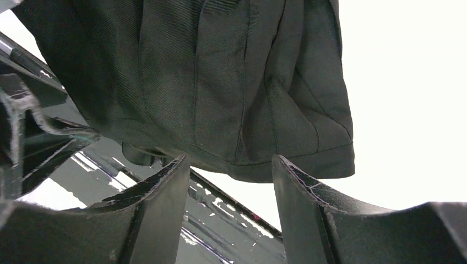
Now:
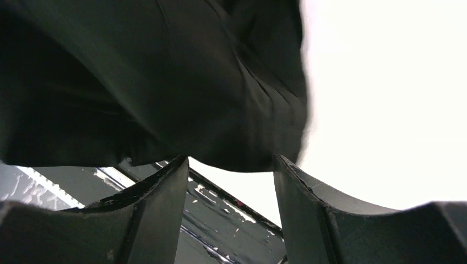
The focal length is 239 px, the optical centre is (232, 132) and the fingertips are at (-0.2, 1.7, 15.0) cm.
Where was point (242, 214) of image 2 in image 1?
[259, 229]
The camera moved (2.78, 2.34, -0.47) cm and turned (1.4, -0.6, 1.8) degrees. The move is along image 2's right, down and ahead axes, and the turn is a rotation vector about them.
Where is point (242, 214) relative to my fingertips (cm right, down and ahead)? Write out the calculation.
In image 1: (259, 229)
Lens distortion: small
Without the rotation = (259, 229) rotated by (-1.4, 0.6, -1.8) degrees = (265, 235)
Shift in x = 265 - 242 = 23 px
Pixels from centre = 265 - 232 = 33 px
Depth = (focal length × move right - pixels from centre × move ahead) / shift = (239 × 2.78 - 33 × (-0.47)) / 23 = (664.42 - (-15.51)) / 23 = 679.93 / 23 = 29.6 cm
Right of the camera = (x - centre x) × depth / focal length = (242 - 232) × 29.6 / 239 = 1.2 cm
Down from the camera = (y - centre y) × depth / focal length = (214 - 132) × 29.6 / 239 = 10.2 cm
Offset = (right, down, depth) - fingertips = (1.2, 10.2, 29.6) - (-0.2, 1.7, 15.0) = (1.4, 8.5, 14.6) cm
Between the fingers? no
